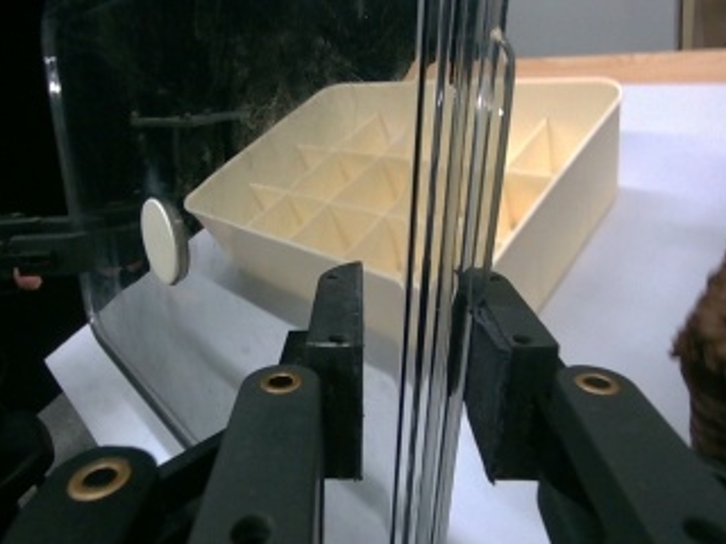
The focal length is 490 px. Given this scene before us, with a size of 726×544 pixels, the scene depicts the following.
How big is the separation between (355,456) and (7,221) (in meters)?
0.32

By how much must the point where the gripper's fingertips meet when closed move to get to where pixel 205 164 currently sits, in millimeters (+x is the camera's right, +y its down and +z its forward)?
(-69, -47, 74)

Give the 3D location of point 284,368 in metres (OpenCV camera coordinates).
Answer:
(-0.011, 0.014, 0.073)

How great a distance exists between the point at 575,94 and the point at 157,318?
0.963 feet

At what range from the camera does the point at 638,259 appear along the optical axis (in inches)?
11.58

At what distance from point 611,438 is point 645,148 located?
374 mm

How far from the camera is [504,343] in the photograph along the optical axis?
0.251ft

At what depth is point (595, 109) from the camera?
12.62 inches

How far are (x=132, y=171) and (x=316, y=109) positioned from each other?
0.472 feet

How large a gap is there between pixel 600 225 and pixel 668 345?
0.10 metres

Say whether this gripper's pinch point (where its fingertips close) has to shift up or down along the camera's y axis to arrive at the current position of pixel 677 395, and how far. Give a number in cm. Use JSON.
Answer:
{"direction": "down", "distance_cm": 5.2}

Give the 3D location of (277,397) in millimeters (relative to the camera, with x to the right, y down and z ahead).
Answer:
(-11, 17, 66)

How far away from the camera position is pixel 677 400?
0.747 feet

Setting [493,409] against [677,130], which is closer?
[493,409]

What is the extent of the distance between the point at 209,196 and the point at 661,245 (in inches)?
10.31

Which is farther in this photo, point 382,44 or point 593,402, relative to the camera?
point 382,44

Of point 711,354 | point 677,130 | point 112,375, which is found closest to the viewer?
point 711,354

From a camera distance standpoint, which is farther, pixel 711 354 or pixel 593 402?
pixel 711 354

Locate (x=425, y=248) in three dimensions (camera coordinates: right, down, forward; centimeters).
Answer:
(1.0, -0.4, 7.9)

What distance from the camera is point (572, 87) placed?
32.4 cm

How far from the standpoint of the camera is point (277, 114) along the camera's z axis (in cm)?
14.3

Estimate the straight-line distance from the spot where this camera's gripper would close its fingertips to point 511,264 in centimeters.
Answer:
14.5

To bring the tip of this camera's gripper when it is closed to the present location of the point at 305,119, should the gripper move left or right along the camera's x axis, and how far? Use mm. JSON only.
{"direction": "left", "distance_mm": 25}

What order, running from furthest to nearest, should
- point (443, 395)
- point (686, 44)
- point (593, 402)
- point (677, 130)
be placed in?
point (686, 44) → point (677, 130) → point (443, 395) → point (593, 402)

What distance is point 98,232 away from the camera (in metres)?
0.28

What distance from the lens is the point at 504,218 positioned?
341 millimetres

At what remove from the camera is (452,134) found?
0.07 m
